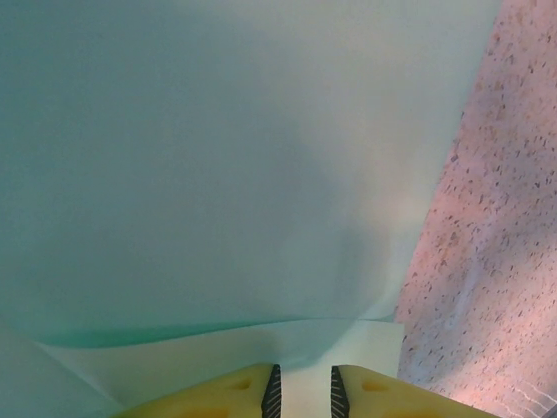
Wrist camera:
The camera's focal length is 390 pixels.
The camera's distance to the paper @ (46, 405) comes out to 6.3 cm.
For the fingers to line up with the paper @ (46, 405), the hand should shift 4.2 cm to the left.
